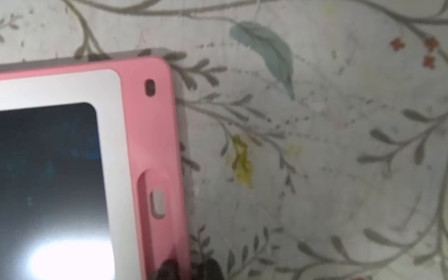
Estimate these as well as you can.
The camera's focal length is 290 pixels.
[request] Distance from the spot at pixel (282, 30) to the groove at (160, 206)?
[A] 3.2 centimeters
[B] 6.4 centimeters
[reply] B
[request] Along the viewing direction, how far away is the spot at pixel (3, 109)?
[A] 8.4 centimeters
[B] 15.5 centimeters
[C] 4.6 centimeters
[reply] A
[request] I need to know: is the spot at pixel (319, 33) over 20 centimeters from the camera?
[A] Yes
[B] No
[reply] B
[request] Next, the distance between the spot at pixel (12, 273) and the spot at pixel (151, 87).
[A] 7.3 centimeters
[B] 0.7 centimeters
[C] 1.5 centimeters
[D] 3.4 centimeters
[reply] A
